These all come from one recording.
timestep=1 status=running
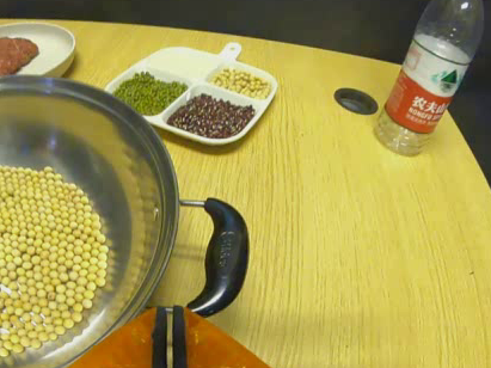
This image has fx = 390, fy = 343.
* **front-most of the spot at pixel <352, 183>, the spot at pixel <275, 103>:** The spot at pixel <352, 183>.
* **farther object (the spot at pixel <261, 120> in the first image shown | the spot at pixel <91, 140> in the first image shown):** The spot at pixel <261, 120> in the first image shown.
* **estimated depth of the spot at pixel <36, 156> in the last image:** 10.8 inches.
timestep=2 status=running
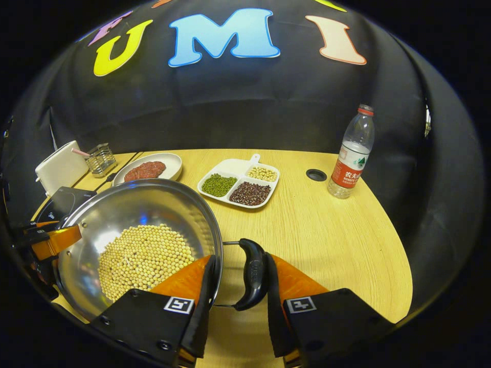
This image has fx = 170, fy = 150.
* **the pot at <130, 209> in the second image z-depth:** 9.0 inches.
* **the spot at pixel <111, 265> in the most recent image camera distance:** 6.3 inches.
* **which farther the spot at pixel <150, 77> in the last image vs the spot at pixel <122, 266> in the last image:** The spot at pixel <150, 77> in the last image.
